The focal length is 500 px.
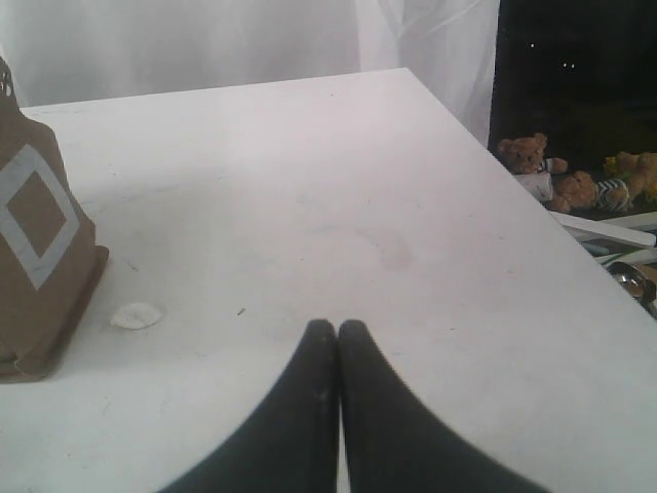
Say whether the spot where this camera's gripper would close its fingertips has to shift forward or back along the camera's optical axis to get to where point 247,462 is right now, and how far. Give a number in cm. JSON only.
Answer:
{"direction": "back", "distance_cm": 5.5}

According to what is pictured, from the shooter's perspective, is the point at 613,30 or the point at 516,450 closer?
the point at 516,450

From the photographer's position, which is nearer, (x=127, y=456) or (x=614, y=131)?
(x=127, y=456)

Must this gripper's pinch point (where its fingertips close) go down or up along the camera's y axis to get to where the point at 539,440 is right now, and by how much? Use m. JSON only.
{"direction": "down", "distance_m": 0.079}

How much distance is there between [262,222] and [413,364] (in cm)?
18.8

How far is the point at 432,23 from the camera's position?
0.774 meters

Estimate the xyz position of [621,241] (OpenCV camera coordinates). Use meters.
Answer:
(0.527, 0.030, 0.916)

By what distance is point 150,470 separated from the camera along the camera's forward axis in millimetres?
263

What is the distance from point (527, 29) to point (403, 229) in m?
2.044

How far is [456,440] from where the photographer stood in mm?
71

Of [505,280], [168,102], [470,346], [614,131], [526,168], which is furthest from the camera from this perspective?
[614,131]

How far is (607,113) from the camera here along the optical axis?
192.1cm

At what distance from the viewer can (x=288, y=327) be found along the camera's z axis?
338mm

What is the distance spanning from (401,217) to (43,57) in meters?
0.575

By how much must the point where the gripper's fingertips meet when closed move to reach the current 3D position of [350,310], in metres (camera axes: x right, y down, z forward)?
(0.014, 0.025, 0.227)

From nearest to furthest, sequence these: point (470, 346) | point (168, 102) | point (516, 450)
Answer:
point (516, 450) → point (470, 346) → point (168, 102)

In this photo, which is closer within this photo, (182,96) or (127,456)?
(127,456)

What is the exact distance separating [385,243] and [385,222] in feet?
0.098

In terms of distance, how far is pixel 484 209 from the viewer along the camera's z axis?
0.438 m

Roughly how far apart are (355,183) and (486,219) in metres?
0.124

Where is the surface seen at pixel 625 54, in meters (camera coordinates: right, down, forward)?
(1.225, -0.699, 2.099)

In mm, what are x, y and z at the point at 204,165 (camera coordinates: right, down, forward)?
(-126, -61, 520)

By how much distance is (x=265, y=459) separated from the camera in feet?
0.218

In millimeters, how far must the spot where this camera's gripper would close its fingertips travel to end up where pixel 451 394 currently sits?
196

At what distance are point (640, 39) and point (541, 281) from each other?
7.285 feet

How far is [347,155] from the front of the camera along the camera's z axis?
52.6cm

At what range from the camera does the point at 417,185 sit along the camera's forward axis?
1.558 ft
